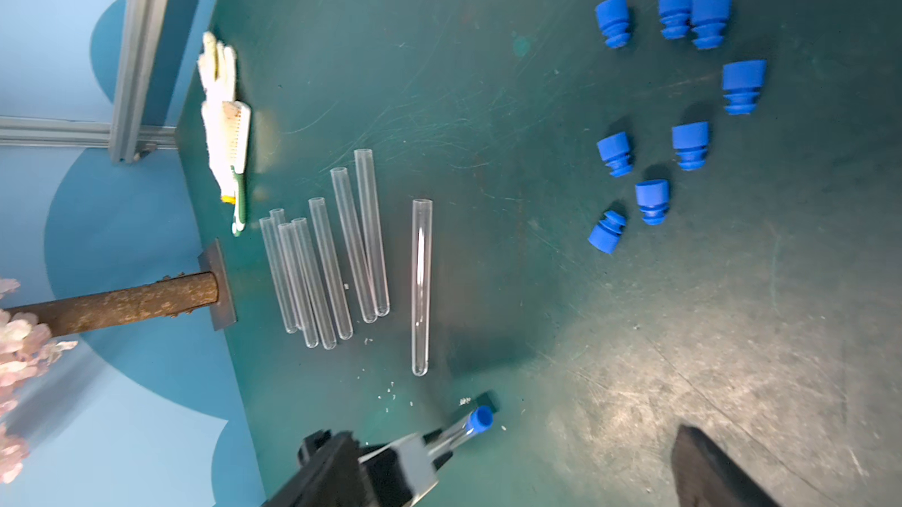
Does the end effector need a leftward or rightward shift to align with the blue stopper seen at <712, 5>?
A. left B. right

B

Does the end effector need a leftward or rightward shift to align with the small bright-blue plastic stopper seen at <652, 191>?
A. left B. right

B

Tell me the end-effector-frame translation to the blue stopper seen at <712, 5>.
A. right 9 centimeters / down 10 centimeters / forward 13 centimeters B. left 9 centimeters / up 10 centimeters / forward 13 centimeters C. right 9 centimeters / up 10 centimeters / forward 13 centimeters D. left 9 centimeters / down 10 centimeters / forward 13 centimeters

C

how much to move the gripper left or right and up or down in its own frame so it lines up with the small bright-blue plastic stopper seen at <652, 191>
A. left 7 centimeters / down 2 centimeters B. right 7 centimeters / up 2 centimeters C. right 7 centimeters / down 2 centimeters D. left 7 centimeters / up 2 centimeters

B

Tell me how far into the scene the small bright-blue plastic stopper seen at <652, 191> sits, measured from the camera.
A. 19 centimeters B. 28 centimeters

A

